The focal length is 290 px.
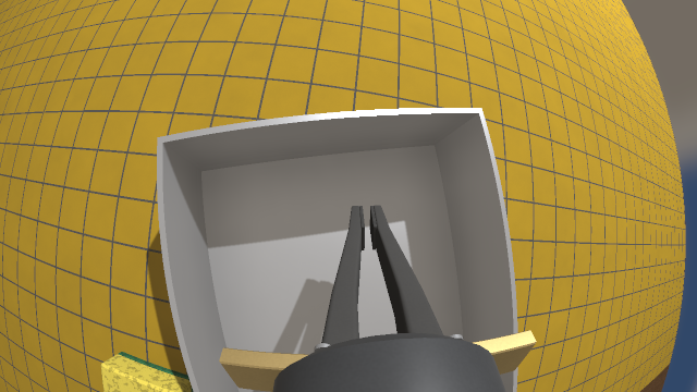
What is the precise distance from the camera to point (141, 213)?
0.586 feet

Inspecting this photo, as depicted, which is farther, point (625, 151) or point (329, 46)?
point (625, 151)

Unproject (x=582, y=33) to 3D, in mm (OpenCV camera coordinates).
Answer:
(396, -276, 315)

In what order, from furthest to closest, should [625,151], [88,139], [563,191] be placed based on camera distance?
[625,151] → [563,191] → [88,139]

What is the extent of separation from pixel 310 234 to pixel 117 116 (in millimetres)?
197

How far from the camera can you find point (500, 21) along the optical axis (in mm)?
270

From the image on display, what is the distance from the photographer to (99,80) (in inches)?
7.24

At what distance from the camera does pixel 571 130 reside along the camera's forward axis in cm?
26.3

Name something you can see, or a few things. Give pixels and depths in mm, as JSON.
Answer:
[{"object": "bin", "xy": [291, 223], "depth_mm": 194}]

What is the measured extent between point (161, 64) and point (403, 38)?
0.222 metres

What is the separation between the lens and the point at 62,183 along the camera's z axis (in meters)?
0.166

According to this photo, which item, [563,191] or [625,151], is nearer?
[563,191]

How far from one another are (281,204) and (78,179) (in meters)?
0.189

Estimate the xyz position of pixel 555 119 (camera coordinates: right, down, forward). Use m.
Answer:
(0.234, -0.087, 0.259)

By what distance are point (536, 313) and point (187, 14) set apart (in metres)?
0.442

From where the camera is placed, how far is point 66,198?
0.165 m

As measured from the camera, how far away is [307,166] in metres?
0.202

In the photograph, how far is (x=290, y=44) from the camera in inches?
8.60
